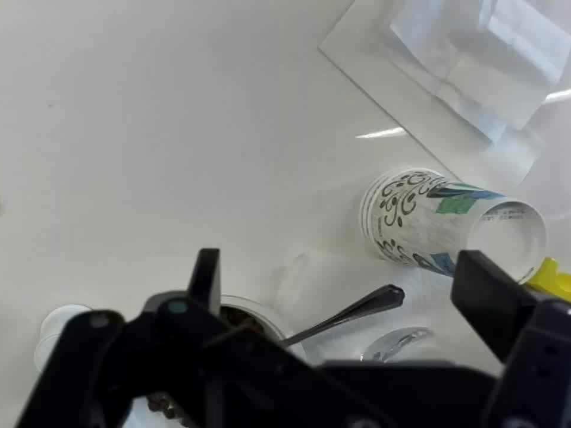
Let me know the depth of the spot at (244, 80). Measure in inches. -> 14.3 inches or so.
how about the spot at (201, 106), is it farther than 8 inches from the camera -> yep
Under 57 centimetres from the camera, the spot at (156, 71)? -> yep
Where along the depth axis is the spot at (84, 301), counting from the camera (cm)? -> That's 35.6 centimetres.
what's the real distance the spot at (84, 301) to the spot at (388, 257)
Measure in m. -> roughly 0.264 metres
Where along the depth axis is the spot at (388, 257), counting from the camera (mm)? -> Close to 393 millimetres.
